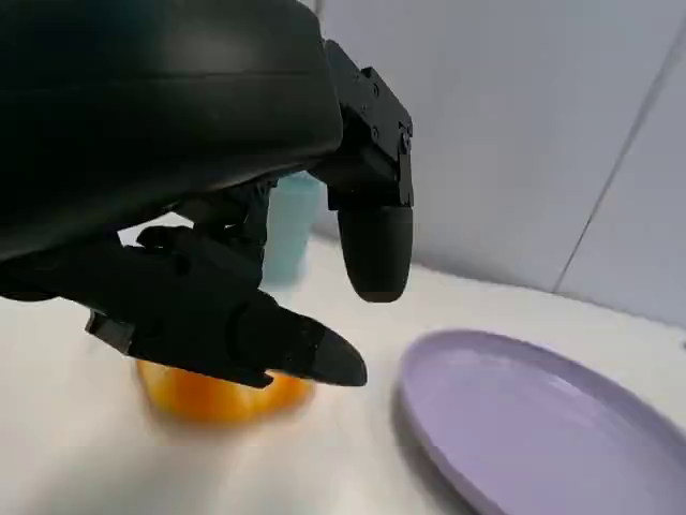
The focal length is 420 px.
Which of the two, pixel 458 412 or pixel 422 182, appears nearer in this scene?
pixel 458 412

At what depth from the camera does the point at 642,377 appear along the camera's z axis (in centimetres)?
40.1

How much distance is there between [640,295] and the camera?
21.92 inches

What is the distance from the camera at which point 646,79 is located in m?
0.46

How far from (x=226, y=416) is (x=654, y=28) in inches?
21.59

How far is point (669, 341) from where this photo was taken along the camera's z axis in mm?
516

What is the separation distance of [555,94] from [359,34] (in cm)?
23.2

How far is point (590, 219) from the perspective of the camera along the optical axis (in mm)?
527

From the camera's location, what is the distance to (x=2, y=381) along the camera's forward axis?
190 millimetres

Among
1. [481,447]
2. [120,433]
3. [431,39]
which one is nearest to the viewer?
[120,433]

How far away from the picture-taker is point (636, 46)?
44.6 centimetres

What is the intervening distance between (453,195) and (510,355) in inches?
10.16

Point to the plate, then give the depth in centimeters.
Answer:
[536, 430], 26.9 centimeters

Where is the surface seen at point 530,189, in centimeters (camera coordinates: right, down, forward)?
(22.4, -8.7, 52.1)

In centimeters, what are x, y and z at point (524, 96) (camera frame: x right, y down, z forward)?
(20.1, -18.7, 48.0)

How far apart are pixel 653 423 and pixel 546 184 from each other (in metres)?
0.31

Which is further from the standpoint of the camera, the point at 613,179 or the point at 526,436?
the point at 613,179

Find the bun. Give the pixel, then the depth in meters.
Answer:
[220,396], 0.213 meters

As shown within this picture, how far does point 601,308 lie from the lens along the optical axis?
554 millimetres
